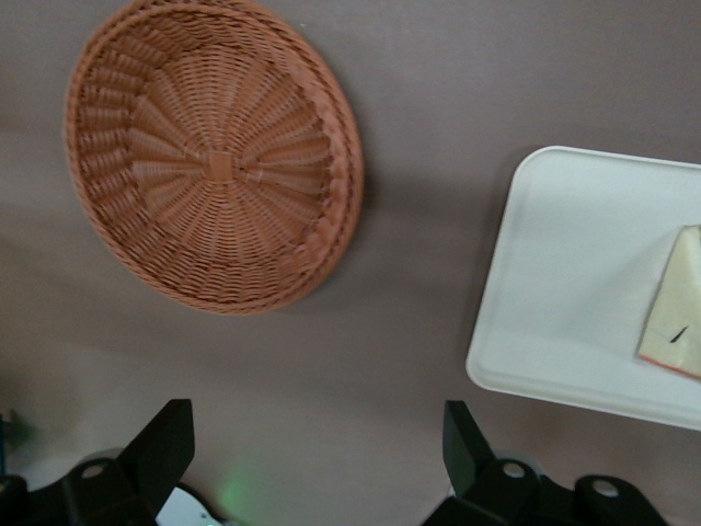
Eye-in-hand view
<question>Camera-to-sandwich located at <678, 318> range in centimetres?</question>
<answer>40.5 centimeters</answer>
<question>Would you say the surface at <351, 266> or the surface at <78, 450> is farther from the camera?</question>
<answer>The surface at <78, 450></answer>
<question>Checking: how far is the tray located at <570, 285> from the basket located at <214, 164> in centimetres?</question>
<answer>37.9 centimeters</answer>
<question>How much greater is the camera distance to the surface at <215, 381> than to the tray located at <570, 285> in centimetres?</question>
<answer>12.5 centimeters</answer>
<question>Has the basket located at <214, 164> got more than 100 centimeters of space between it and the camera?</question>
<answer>No</answer>
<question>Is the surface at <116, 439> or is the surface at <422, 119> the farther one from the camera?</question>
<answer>The surface at <116, 439></answer>
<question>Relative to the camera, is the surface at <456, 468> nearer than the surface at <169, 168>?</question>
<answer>Yes</answer>
